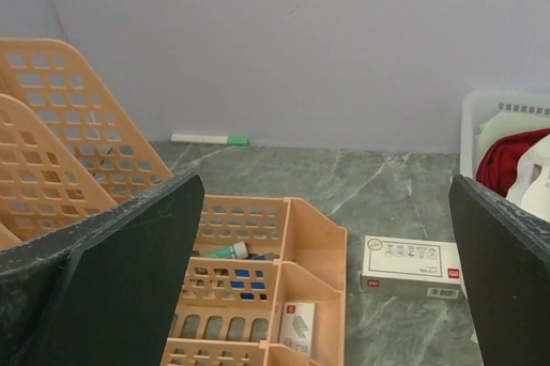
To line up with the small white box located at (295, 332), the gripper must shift left.
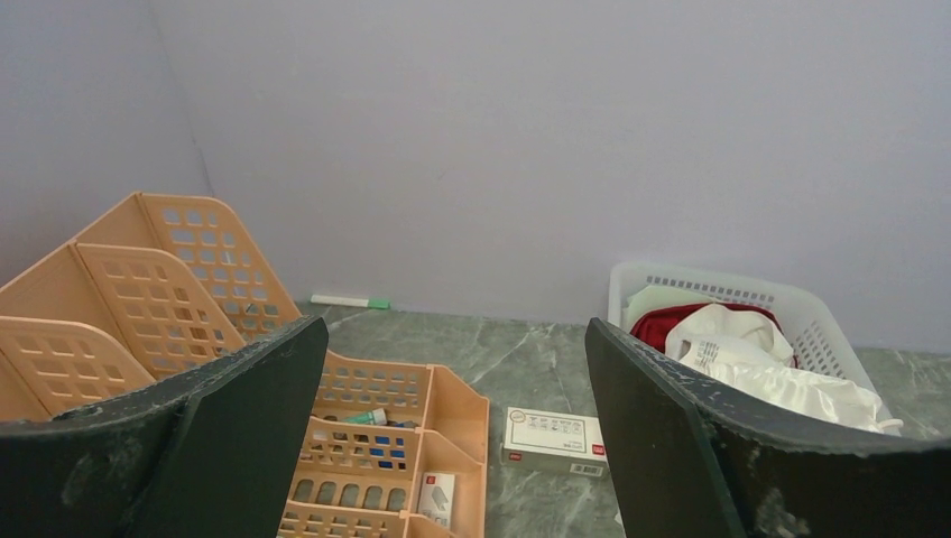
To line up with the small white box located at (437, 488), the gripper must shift left.
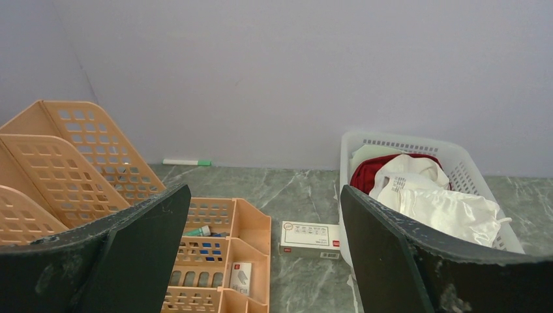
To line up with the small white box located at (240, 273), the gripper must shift left.
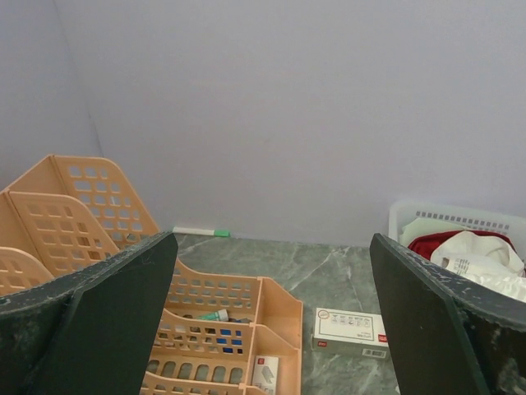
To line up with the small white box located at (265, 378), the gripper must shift left.
